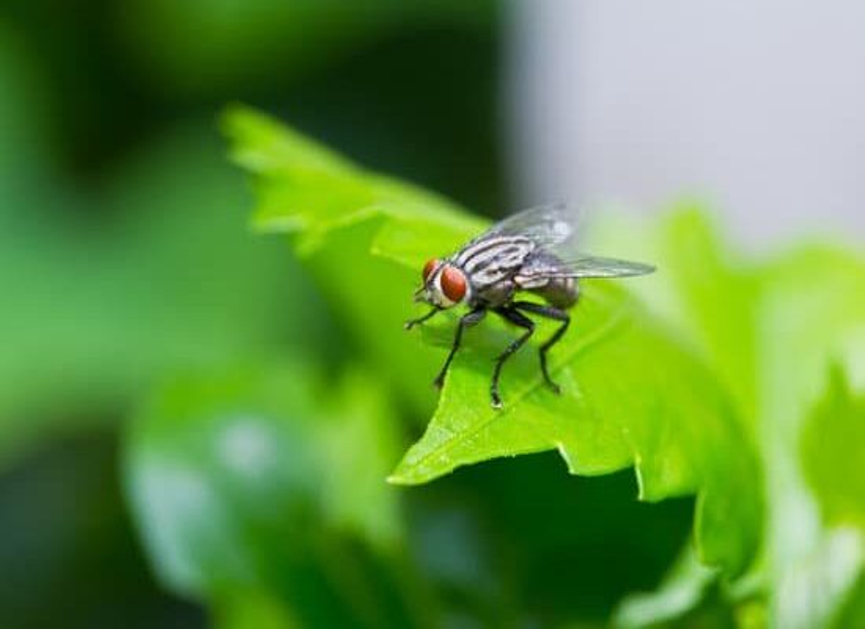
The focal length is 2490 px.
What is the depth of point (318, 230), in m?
0.11
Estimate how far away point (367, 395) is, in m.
0.14
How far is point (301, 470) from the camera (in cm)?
13.2
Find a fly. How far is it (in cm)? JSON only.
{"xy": [510, 277], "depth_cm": 11.7}
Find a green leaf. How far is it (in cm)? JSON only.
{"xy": [593, 359], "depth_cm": 10.8}
